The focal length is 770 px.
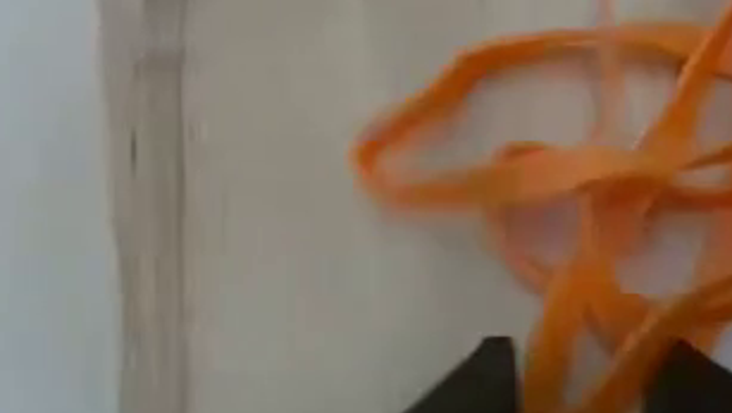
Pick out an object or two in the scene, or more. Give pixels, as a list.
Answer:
- orange rubber bands [699, 206]

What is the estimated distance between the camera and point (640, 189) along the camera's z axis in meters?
0.109

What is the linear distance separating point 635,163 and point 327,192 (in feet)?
0.166

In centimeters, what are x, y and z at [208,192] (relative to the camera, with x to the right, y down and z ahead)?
(-2.6, -0.2, 13.8)

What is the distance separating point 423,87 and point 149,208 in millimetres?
51

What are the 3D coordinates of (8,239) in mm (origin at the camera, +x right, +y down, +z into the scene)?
(-61, 6, 148)

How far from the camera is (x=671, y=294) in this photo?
106mm

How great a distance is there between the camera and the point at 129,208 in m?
0.142

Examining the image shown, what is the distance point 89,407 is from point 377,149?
6.2 centimetres

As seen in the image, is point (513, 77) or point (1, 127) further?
point (1, 127)

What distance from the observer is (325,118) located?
13.6cm

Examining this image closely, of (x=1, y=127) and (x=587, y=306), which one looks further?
(x=1, y=127)

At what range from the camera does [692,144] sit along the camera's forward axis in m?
0.110

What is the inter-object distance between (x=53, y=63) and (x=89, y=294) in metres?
0.048

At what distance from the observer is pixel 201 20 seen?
15.1 cm

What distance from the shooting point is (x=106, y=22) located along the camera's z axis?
15.8 centimetres

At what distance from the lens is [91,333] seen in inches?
5.38
